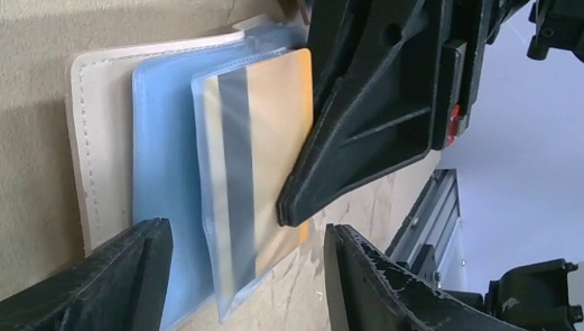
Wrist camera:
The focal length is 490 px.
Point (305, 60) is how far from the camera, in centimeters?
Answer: roughly 17.8 centimeters
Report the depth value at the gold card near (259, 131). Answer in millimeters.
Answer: roughly 165 millimeters
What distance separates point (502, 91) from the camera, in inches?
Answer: roughly 25.5 inches
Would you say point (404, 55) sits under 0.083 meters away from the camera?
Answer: no
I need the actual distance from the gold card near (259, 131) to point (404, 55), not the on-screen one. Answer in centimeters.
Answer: roughly 7.7 centimeters
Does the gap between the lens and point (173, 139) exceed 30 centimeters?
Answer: no
